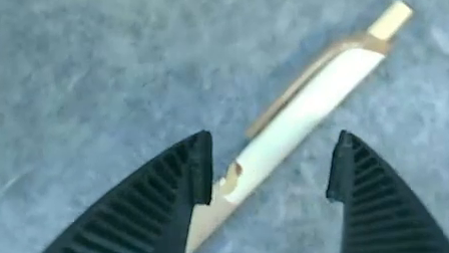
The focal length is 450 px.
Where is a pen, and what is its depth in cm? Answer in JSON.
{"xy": [315, 101], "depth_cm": 13.3}
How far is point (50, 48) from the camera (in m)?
0.157
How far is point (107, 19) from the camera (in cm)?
15.0
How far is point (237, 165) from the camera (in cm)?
14.3
